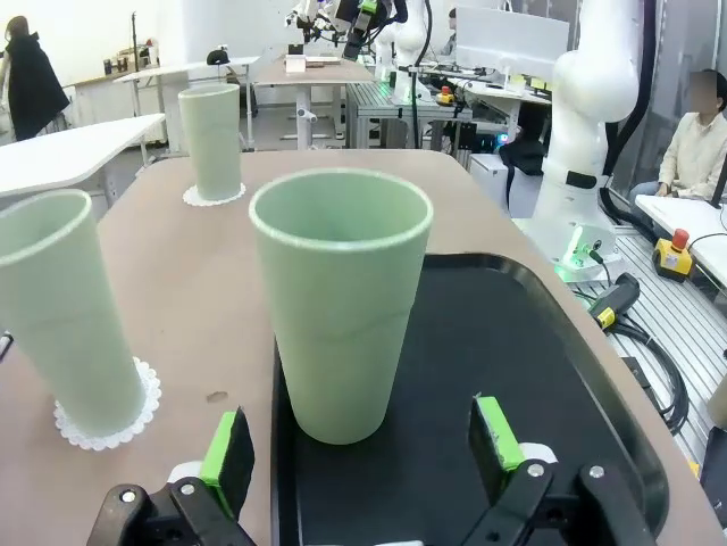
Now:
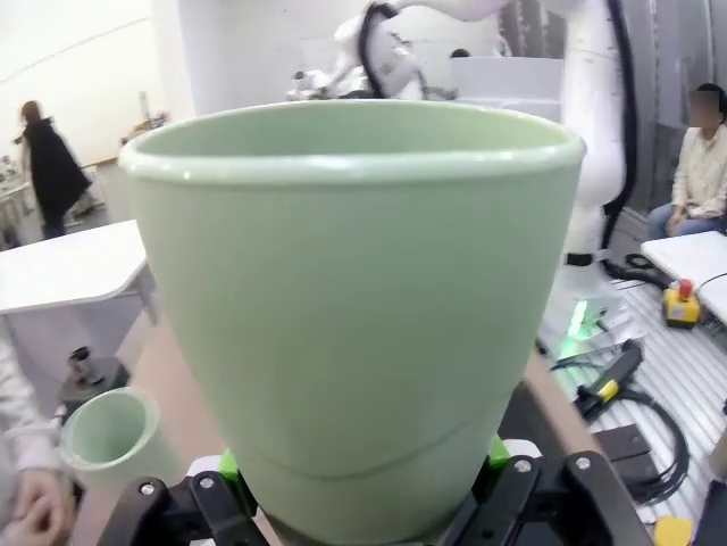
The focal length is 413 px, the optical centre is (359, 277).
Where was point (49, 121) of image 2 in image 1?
[35, 37]
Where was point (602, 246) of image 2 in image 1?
[604, 173]
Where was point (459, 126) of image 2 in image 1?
moved
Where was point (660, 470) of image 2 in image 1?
[660, 408]
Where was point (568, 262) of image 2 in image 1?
[567, 181]
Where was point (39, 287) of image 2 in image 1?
[1, 178]
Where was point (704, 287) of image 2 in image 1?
[697, 243]
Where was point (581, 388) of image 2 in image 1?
hidden
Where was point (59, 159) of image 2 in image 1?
[40, 76]
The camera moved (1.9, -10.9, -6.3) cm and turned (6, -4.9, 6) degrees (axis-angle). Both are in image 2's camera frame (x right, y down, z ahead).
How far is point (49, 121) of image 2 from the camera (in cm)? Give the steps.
In image 1: (35, 37)
Lens distortion: too large to triangulate
Estimated depth ≈ 268.3 cm
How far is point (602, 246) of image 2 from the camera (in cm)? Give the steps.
In image 1: (604, 173)
Lens distortion: too large to triangulate
Estimated depth ≈ 67.3 cm
